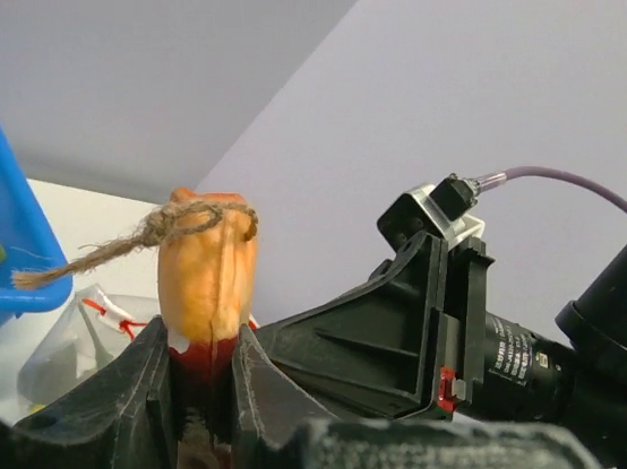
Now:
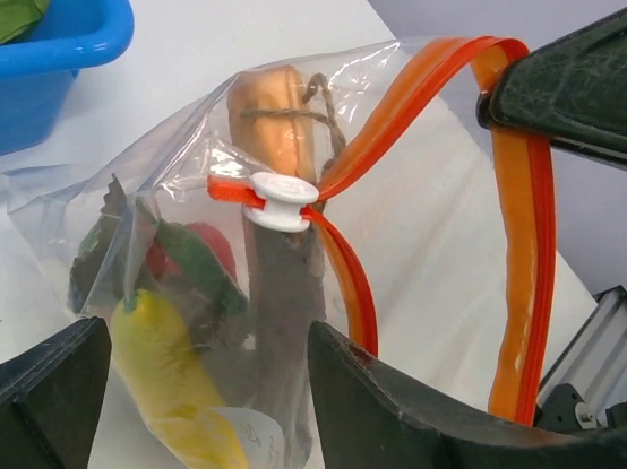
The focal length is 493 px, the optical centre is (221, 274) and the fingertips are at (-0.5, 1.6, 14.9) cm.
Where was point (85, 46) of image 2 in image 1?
[31, 297]
